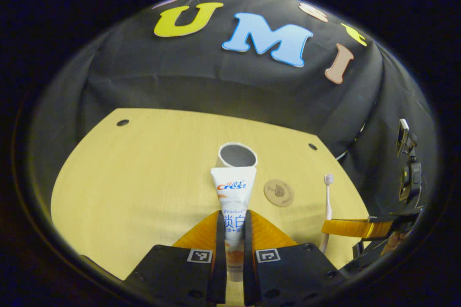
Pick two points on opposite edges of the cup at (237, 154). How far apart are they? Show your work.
Real size ≈ 9.2 cm
Endpoints: (218, 154), (255, 154)
Size in the image = 255 - 218 = 37 px
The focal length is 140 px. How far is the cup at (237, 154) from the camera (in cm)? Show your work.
Distance from the camera = focal length × real size / size in the image = 140 × 9.2 / 37 = 34.8 cm
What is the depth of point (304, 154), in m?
0.572
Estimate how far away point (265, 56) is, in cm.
42.3
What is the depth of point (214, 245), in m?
0.076
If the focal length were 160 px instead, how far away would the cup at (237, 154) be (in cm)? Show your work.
Distance from the camera = focal length × real size / size in the image = 160 × 9.2 / 37 = 39.8 cm
